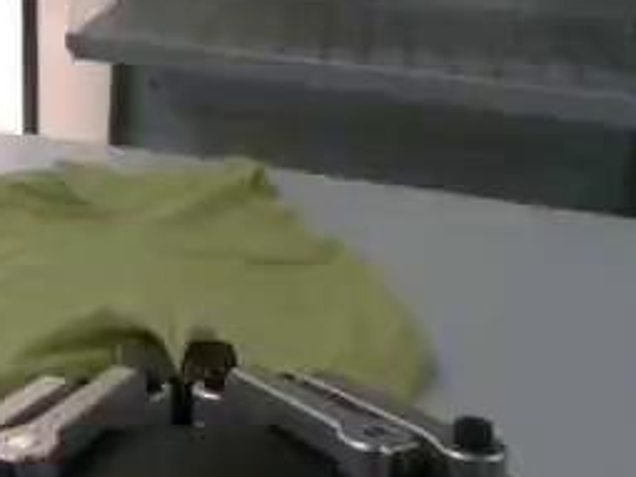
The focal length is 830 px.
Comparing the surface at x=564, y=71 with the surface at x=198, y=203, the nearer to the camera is the surface at x=198, y=203.
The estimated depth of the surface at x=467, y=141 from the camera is 1.485 m.
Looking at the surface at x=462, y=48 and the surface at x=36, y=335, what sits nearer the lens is the surface at x=36, y=335.
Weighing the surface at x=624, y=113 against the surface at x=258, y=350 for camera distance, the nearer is the surface at x=258, y=350.
